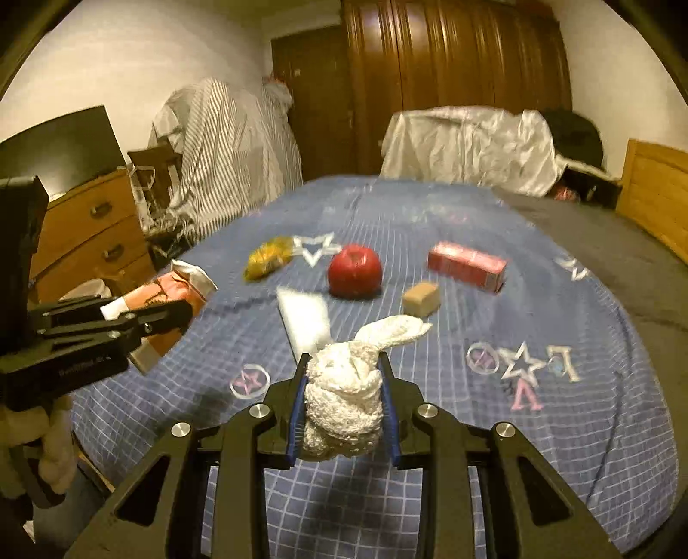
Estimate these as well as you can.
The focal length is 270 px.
Compute the depth of the wadded tissue at pixel (x=344, y=400) in camera coordinates. 9.5 cm
Tell me the distance from the viewpoint to the surface at (x=412, y=197). 83.6 cm
Which of the surface at (x=562, y=324) and the surface at (x=285, y=197) is the camera farther from? the surface at (x=285, y=197)
Which has the lower depth value, the surface at (x=210, y=185) or the surface at (x=385, y=316)? the surface at (x=385, y=316)
Camera-to-surface at (x=488, y=160) range? 118.7 cm
Is distance camera to the surface at (x=195, y=98) smaller than 40 cm? Answer yes or no. no
